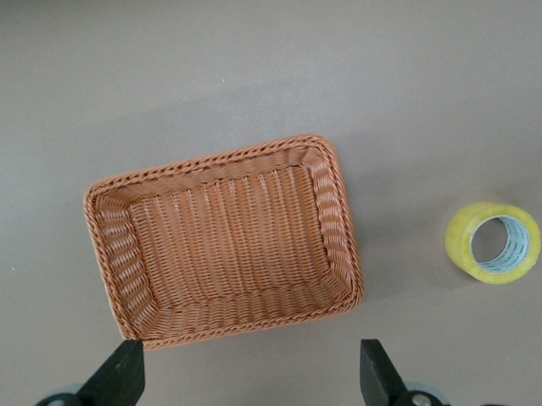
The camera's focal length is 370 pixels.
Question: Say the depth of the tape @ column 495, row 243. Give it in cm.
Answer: 53.3 cm

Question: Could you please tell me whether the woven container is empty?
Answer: Yes, it is empty.

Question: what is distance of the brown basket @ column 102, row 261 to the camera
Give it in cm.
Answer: 49.6 cm

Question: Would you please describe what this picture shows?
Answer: An empty brown woven basket and a roll of yellow tape sit on a plain grey surface, with dark gripper fingers visible at the bottom edge.

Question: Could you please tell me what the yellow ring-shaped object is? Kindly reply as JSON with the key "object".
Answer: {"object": "roll of tape"}

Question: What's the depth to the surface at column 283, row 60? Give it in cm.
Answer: 52.0 cm

